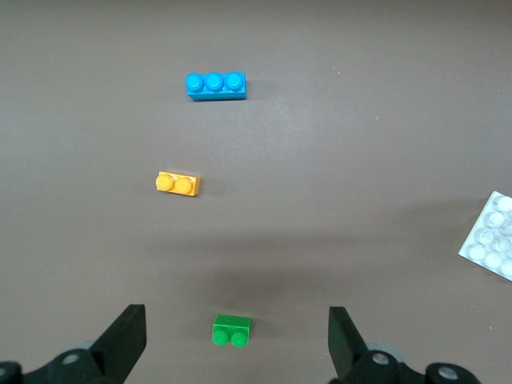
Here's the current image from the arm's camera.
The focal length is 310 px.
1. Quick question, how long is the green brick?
approx. 6.2cm
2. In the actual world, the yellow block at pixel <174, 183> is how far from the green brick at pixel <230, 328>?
approx. 26.3cm
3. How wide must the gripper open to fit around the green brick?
approx. 4.3cm
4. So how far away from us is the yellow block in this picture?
approx. 50.6cm
